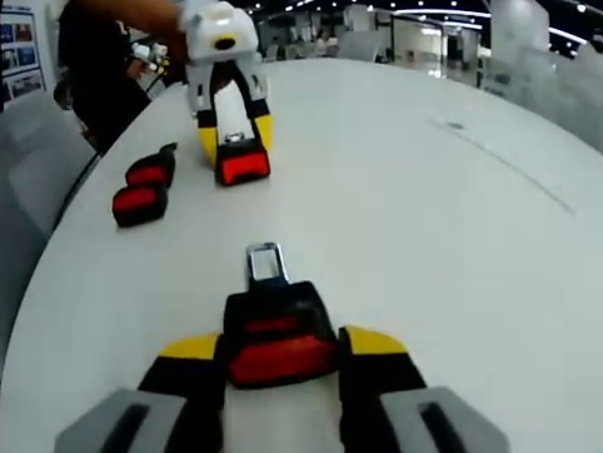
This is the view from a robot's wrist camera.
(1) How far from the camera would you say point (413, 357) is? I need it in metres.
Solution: 0.118 m
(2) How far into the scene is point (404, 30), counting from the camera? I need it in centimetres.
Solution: 444.6 cm
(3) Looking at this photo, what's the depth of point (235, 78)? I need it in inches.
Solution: 10.6 in
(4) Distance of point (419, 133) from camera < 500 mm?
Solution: Yes
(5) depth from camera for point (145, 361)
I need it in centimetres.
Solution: 11.5 cm
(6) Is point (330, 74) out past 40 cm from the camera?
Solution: Yes
